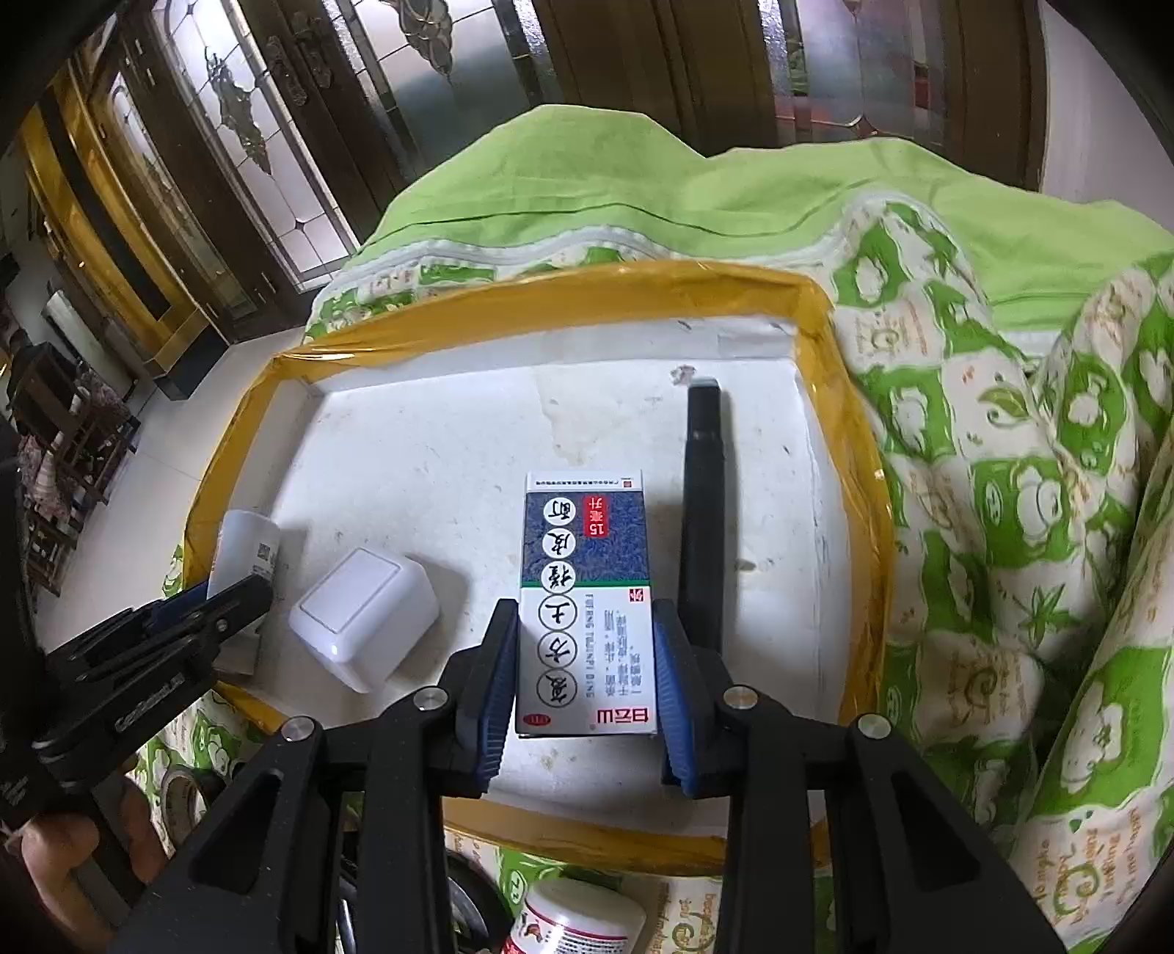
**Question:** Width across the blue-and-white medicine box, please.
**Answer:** 34 mm

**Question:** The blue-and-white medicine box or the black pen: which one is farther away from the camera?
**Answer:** the black pen

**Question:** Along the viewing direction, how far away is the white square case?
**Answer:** 131 mm

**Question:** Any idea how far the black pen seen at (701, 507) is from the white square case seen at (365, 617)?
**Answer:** 117 mm

